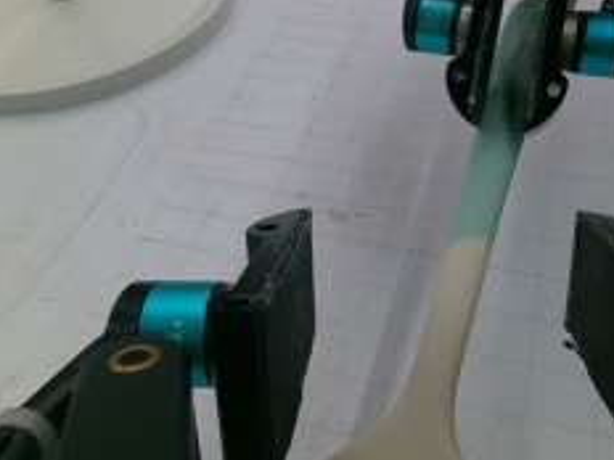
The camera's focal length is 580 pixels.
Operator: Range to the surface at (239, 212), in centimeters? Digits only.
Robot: 26.2
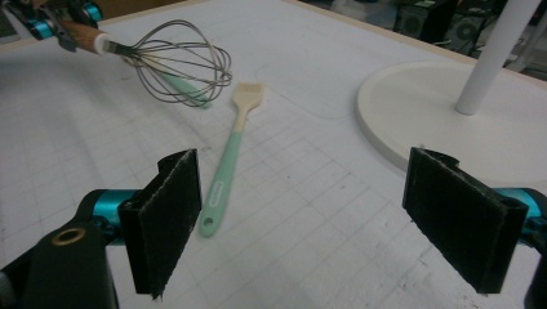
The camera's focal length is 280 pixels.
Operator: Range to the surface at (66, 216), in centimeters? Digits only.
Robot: 21.2
